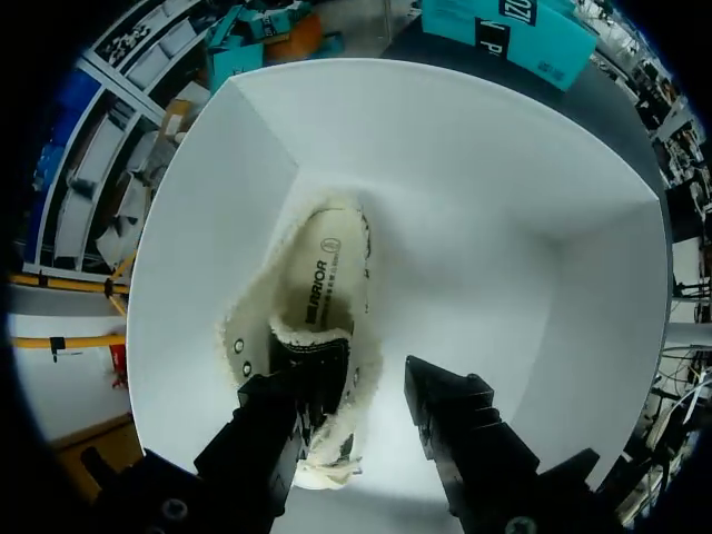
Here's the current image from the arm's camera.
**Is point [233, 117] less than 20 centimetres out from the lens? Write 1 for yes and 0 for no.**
1

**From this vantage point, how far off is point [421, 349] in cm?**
It's roughly 19.6 centimetres from the lens.

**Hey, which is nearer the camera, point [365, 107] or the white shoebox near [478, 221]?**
Should be point [365, 107].

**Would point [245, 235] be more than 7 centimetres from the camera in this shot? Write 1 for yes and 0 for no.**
1

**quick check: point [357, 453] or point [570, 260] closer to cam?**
Point [570, 260] is closer to the camera.

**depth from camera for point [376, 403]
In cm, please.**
19.5 centimetres, roughly.

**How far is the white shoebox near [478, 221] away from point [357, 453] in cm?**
About 25.9 centimetres.

